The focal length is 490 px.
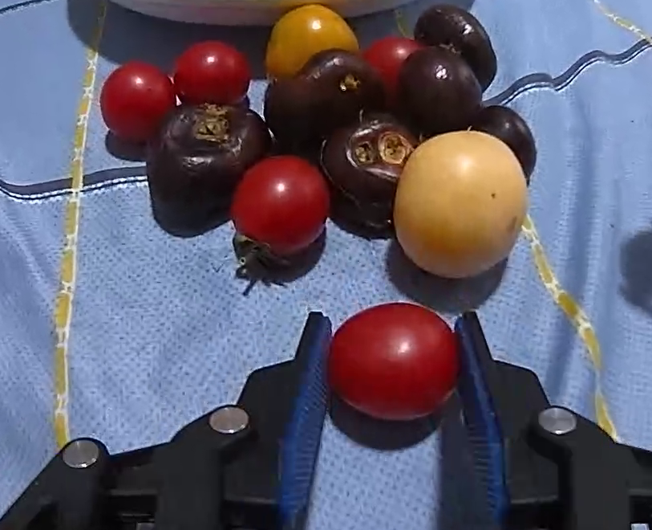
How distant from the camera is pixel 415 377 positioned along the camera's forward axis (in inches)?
4.24

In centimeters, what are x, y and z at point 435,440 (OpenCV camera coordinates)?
(2.8, 4.8, 12.6)

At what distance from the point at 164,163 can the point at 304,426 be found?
0.101 meters

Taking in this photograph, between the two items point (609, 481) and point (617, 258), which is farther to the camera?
point (617, 258)

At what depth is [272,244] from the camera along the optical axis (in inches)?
5.61

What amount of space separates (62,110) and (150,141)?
73mm

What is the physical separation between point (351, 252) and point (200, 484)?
10.1 cm

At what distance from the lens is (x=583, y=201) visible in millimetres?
167

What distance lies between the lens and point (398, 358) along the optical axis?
108 millimetres

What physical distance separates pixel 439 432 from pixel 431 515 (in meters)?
0.024

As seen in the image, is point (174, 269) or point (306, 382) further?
point (174, 269)

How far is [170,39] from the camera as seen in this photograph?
0.715ft

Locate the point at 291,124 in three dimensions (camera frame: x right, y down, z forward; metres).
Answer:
(-0.012, -0.046, 0.157)

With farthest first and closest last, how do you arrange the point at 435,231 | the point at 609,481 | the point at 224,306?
the point at 224,306 > the point at 435,231 > the point at 609,481

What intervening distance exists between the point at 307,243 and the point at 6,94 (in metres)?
0.180

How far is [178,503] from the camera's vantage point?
0.213 feet

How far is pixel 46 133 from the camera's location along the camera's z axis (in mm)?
185

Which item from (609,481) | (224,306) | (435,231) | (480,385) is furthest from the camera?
(224,306)

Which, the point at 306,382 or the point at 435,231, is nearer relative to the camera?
the point at 306,382

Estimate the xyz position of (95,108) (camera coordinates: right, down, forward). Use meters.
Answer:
(-0.104, -0.065, 0.194)

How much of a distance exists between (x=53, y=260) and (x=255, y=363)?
0.269 ft

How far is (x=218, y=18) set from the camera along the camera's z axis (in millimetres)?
193

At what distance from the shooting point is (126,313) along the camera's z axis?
146 mm
